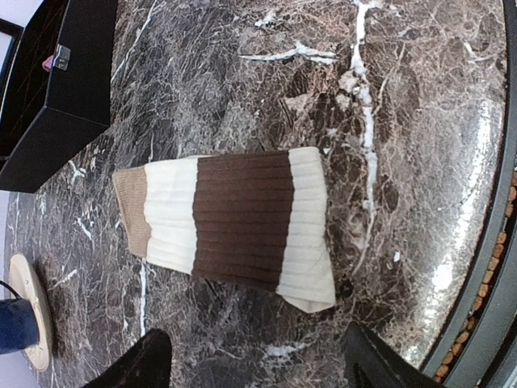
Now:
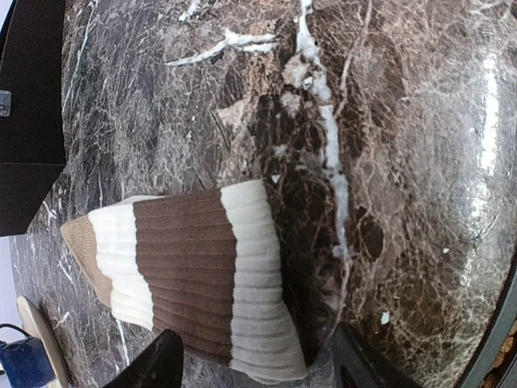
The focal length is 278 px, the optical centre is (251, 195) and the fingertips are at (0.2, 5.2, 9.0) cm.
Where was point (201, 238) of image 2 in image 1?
[263, 187]
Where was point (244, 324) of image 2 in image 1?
[295, 252]
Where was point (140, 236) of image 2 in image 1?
[200, 185]
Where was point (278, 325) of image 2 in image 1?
[320, 254]
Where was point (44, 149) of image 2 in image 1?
[93, 108]
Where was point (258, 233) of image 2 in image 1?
[313, 183]
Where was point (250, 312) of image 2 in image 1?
[301, 242]
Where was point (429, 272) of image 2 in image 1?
[428, 223]
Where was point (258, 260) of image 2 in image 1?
[311, 203]
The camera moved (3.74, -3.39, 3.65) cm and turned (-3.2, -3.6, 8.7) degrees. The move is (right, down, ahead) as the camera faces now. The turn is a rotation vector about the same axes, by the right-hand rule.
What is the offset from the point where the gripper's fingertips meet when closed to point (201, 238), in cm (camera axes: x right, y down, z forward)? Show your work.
In image 1: (263, 187)
Lens distortion: small
With the camera's turn undone = (263, 187) rotated by (3.2, 3.6, -8.7) degrees = (278, 168)
Shift in x = 278 − 201 = 77 px
Pixels from centre = 278 − 251 = 27 px
Depth = (focal length × move right − pixels from centre × move ahead) / shift = (278 × 3.74 − 27 × 3.65) / 77 = (1039.72 − 98.55) / 77 = 941.17 / 77 = 12.2 cm
Right of the camera = (x − centre x) × depth / focal length = (201 − 251) × 12.2 / 278 = -2.2 cm
Down from the camera = (y − centre y) × depth / focal length = (238 − 195) × 12.2 / 278 = 1.9 cm
From the fingertips = (right, down, depth) − fingertips = (-2.2, 1.9, 12.2) − (0.2, 5.2, 9.0) = (-2.4, -3.3, 3.2) cm
Would closing now pinch that exact spot? no
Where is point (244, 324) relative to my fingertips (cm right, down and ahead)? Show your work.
In image 1: (295, 252)
Lens distortion: too large to triangulate
Depth ≈ 10.3 cm
Right of the camera ≈ -0.3 cm
Down from the camera ≈ 5.2 cm
From the fingertips = (right, down, depth) − fingertips = (-0.3, 5.2, 10.3) − (0.2, 5.2, 9.0) = (-0.5, 0.0, 1.3) cm
Would closing now pinch that exact spot? maybe
